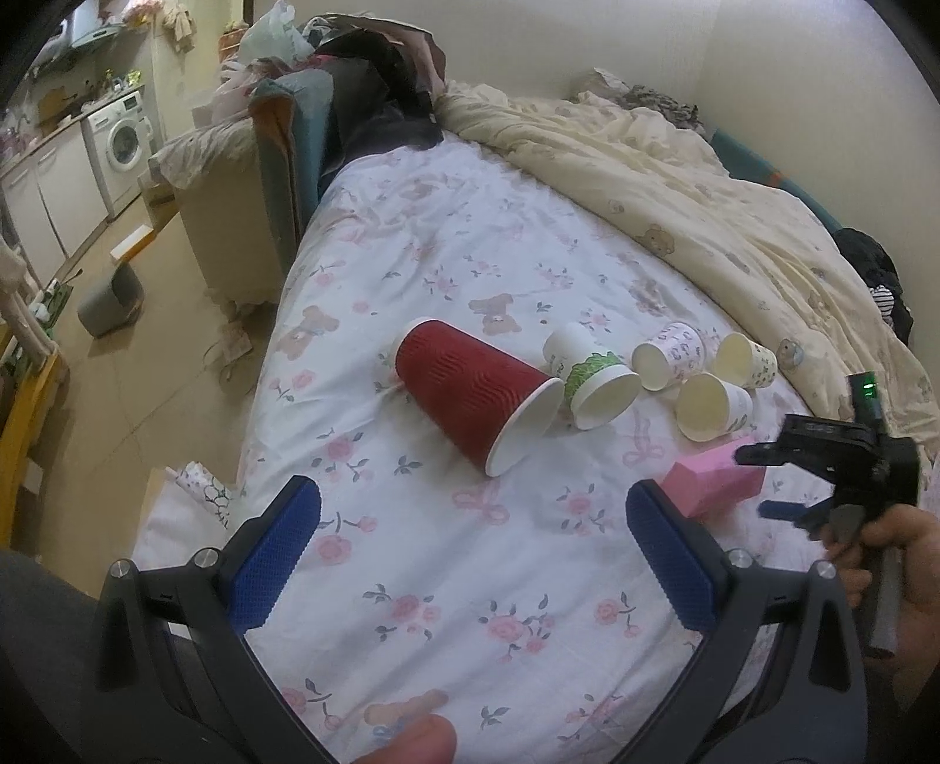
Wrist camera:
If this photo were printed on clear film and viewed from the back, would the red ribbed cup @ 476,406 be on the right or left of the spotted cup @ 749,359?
right
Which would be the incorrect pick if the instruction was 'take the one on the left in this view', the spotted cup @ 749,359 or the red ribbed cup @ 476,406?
the spotted cup
